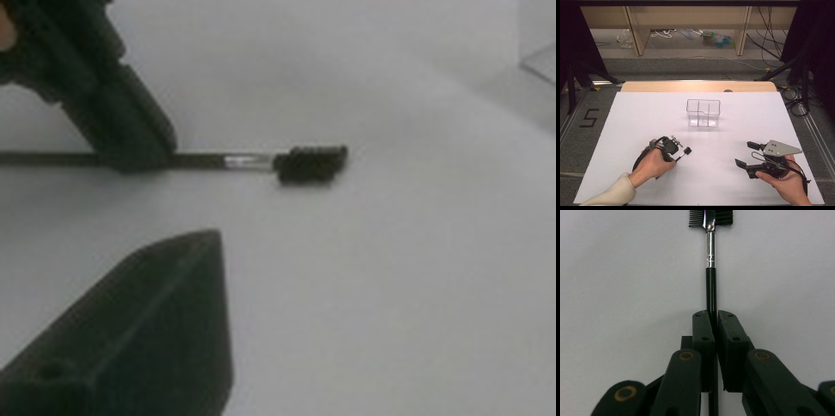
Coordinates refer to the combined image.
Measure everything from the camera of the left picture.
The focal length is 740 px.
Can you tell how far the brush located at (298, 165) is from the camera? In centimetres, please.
31 cm

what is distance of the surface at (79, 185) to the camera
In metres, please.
0.33 m

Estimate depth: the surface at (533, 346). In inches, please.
9 in

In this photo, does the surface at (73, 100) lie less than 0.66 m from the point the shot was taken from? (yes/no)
yes

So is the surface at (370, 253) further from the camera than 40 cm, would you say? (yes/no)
no

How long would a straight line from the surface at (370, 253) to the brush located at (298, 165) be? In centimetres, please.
6 cm

